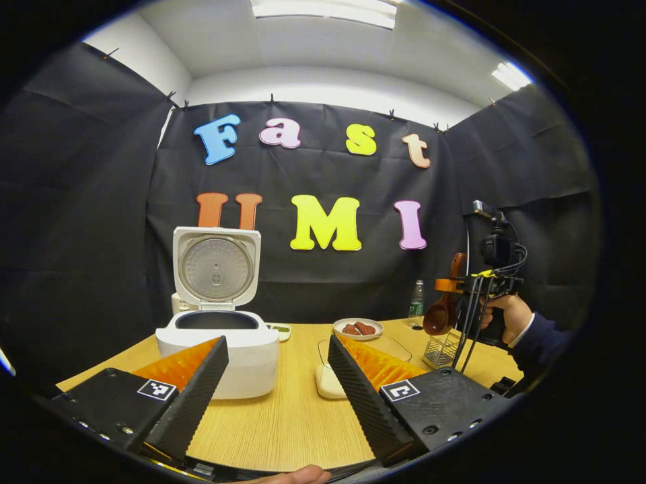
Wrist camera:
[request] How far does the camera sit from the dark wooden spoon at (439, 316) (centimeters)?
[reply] Measured from the camera, the dark wooden spoon at (439, 316) is 39.0 cm away.
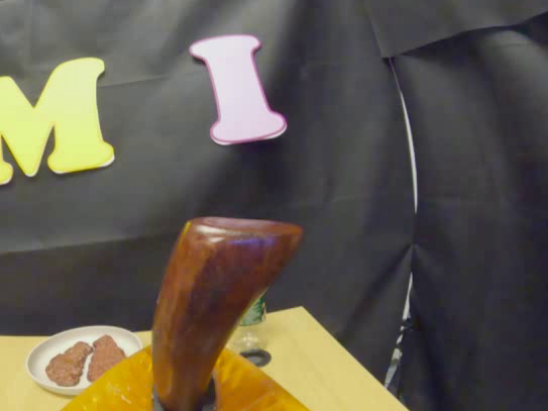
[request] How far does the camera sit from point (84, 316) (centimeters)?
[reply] Measured from the camera, point (84, 316) is 58.3 cm away.
